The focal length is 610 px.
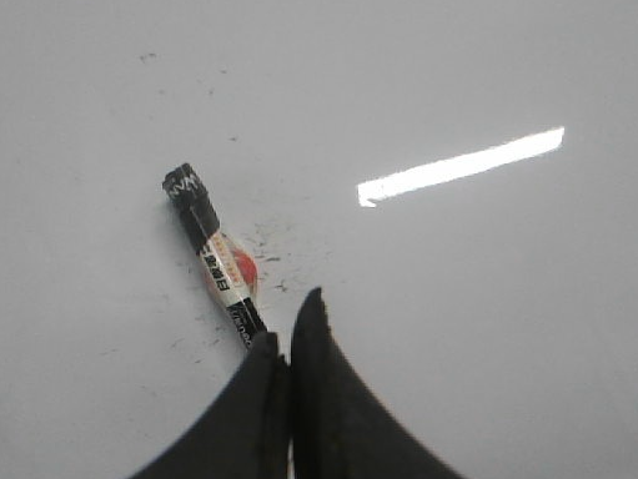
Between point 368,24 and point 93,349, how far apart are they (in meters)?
0.245

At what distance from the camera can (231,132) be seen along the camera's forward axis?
0.351 m

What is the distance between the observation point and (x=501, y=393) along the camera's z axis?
347mm

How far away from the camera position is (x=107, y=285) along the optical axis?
0.354m

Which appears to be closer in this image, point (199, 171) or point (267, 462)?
point (267, 462)

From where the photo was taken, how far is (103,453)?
0.354 metres

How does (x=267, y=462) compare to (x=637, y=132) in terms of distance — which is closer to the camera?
(x=267, y=462)

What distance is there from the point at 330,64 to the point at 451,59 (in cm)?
6.8

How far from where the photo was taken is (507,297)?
34.8 centimetres

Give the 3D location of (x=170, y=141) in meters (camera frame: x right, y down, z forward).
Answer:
(-0.086, -0.057, 0.352)

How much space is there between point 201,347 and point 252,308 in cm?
4.7

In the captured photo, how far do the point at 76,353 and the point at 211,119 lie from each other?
15.8cm

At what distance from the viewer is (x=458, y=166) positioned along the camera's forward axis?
34.8 centimetres

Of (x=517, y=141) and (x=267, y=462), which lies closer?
(x=267, y=462)

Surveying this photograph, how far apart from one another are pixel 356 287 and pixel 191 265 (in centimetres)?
9.6

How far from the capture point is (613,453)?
0.346 m

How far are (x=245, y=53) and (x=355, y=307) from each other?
0.520 feet

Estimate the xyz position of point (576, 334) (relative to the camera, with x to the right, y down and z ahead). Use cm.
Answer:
(14.2, 5.3, 34.6)

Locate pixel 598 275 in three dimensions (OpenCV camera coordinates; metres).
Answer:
(0.154, 0.020, 0.346)

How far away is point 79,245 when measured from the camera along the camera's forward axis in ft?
1.161

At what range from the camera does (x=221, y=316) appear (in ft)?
1.159
